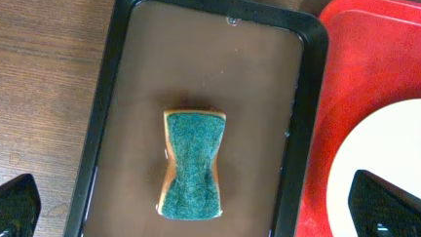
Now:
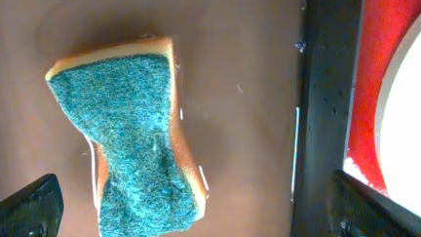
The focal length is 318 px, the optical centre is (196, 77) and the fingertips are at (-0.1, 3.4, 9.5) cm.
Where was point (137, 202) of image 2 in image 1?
[190, 192]
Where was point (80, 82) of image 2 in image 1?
[183, 120]
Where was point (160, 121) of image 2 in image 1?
[211, 152]
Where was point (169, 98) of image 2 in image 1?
[219, 140]
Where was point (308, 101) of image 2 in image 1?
[287, 164]
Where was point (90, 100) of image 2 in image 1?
[184, 130]
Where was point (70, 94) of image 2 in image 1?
[175, 124]
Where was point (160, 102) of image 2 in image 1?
[215, 141]
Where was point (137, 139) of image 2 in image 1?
[199, 157]
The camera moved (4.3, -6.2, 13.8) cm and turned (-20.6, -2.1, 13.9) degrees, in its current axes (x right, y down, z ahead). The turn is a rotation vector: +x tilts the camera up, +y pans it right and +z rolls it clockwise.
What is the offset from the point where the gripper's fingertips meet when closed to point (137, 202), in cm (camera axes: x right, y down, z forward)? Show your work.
In image 1: (190, 192)
Lens distortion: small
Corrected for the turn = (190, 192) rotated by (20.6, 2.1, -13.9) degrees = (214, 71)
Parallax in y = 71 − 202 = -131 px
Pixels from centre = 71 − 77 = -6 px
Depth = (focal length × move down − pixels from centre × move ahead) / parallax = (318 × (-6.2) − (-6) × 13.8) / (-131) = (-1971.6 − (-82.8)) / (-131) = -1888.8 / (-131) = 14.4 cm
Right of the camera = (x − centre x) × depth / focal length = (137 − 196) × 14.4 / 318 = -2.7 cm
Down from the camera = (y − centre y) × depth / focal length = (202 − 77) × 14.4 / 318 = 5.7 cm
Offset = (right, down, depth) − fingertips = (-2.7, 5.7, 14.4) − (-0.1, 3.4, 9.5) = (-2.6, 2.3, 4.9) cm
Between the fingers? no
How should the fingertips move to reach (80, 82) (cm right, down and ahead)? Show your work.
In image 1: (183, 120)
Lens distortion: small
Corrected for the turn = (183, 120) rotated by (20.6, 2.1, -13.9) degrees = (191, 6)
Parallax in x = 191 − 80 = 111 px
Pixels from centre = 191 − 196 = -5 px
Depth = (focal length × move right − pixels from centre × move ahead) / parallax = (318 × 4.3 − (-5) × 13.8) / 111 = (1367.4 − (-69)) / 111 = 1436.4 / 111 = 12.9 cm
Right of the camera = (x − centre x) × depth / focal length = (80 − 196) × 12.9 / 318 = -4.7 cm
Down from the camera = (y − centre y) × depth / focal length = (82 − 77) × 12.9 / 318 = 0.2 cm
Offset = (right, down, depth) − fingertips = (-4.7, 0.2, 12.9) − (-0.1, 3.4, 9.5) = (-4.6, -3.2, 3.4) cm
Between the fingers? no
